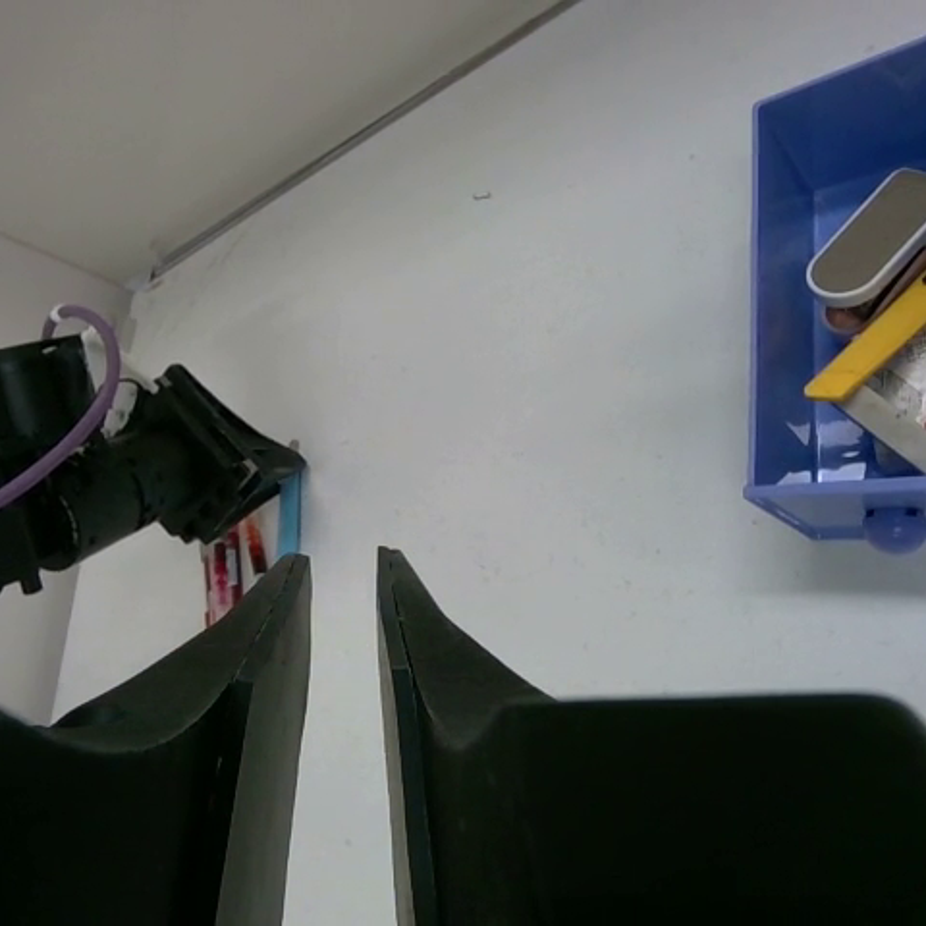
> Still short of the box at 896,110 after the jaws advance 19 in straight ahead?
no
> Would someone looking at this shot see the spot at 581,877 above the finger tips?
no
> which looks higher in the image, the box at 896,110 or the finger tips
the box at 896,110
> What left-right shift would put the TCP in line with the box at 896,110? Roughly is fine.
right: 21 cm
